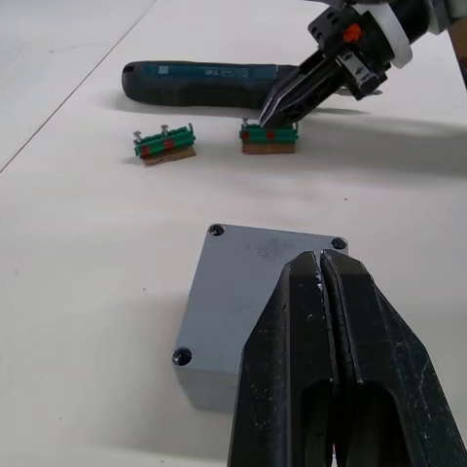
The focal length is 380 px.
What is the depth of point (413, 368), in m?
0.06
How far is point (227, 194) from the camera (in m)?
0.29
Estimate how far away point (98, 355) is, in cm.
20.7
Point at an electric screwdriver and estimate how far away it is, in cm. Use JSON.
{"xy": [203, 80], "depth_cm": 33.9}
